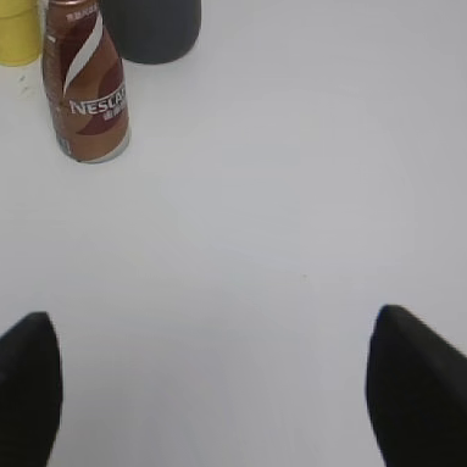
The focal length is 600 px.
How far is it from the fingertips to the yellow paper cup at x=4, y=11? Tell me briefly.
=> 44 cm in a straight line.
What is the distance that the fingertips are from the dark grey mug at x=149, y=4? Tell me briefly.
=> Close to 41 cm.
In the left-right direction, how far is the coffee bottle at x=84, y=76 from the fingers? Tell me briefly.
=> Roughly 8 cm left for the coffee bottle at x=84, y=76.
how much further forward from fingertips to the coffee bottle at x=84, y=76
Tell me briefly.
=> 30 cm.
